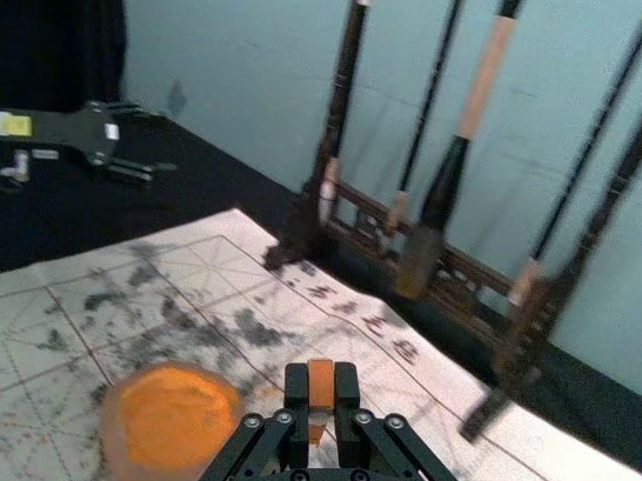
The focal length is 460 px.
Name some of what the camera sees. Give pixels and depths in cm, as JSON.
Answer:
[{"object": "block", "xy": [322, 383], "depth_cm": 15.0}]

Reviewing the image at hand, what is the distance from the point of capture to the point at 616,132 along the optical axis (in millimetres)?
398

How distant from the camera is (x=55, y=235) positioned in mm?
482

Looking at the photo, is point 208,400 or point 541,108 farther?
point 541,108

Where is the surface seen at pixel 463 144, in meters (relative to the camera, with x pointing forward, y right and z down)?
(0.338, 0.103, -0.070)

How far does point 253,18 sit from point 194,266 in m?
0.39

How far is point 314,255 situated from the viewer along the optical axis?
0.54m

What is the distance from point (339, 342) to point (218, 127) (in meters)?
0.50

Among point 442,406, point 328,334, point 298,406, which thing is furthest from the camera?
point 328,334

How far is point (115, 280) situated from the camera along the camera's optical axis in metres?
0.44

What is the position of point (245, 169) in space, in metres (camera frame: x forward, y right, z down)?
(0.717, -0.119, -0.111)

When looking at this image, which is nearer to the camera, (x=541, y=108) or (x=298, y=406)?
(x=298, y=406)

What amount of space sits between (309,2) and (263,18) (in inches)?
3.69

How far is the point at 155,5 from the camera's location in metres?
0.82

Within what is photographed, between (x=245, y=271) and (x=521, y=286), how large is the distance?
271 millimetres

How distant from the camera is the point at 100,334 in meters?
0.38

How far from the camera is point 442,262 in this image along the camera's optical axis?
39.4 centimetres

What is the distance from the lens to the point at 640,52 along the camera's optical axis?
0.850ft
